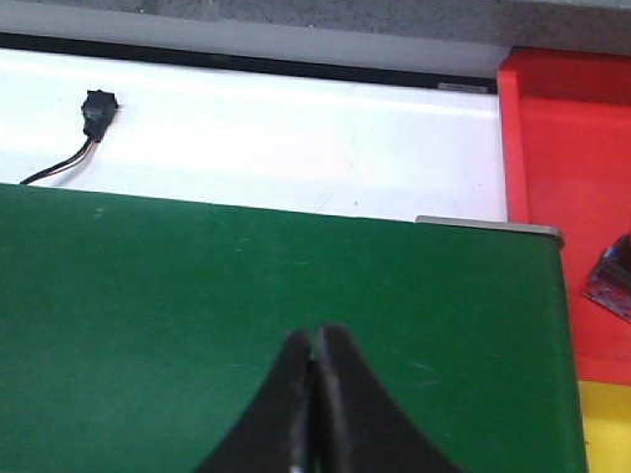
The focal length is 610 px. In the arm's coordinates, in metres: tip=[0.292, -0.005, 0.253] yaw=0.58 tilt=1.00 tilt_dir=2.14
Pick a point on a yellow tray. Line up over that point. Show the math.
Yellow tray: at (630, 436)
Spot straight below the gripper: below the picture
Gap right in the picture: about 0.173 m
Gap up in the picture: about 0.059 m
Picture right, in the arm's axes = (cos(yaw), sin(yaw)) = (cos(0.58), sin(0.58)) = (0.836, 0.548)
Picture up, in the arm's axes = (-sin(yaw), cos(yaw)) = (-0.548, 0.836)
Move = gap right * picture right + gap up * picture up = 0.173 * (0.836, 0.548) + 0.059 * (-0.548, 0.836) = (0.112, 0.144) m
Goal = tip + move = (0.292, -0.005) + (0.112, 0.144) = (0.404, 0.139) m
Length of the move = sqrt(0.112^2 + 0.144^2) = 0.182 m
Lined up before the move (within 0.02 m)? 0.182 >= 0.02, so no
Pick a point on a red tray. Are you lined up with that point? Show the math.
Red tray: at (612, 123)
Spot straight below the gripper: below the picture
Gap right in the picture: about 0.228 m
Gap up in the picture: about 0.287 m
Picture right, in the arm's axes = (cos(yaw), sin(yaw)) = (cos(0.58), sin(0.58)) = (0.836, 0.548)
Picture up, in the arm's axes = (-sin(yaw), cos(yaw)) = (-0.548, 0.836)
Move = gap right * picture right + gap up * picture up = 0.228 * (0.836, 0.548) + 0.287 * (-0.548, 0.836) = (0.033, 0.365) m
Goal = tip + move = (0.292, -0.005) + (0.033, 0.365) = (0.325, 0.360) m
Length of the move = sqrt(0.033^2 + 0.365^2) = 0.366 m
Lined up (within 0.02 m)? 0.366 >= 0.02, so no
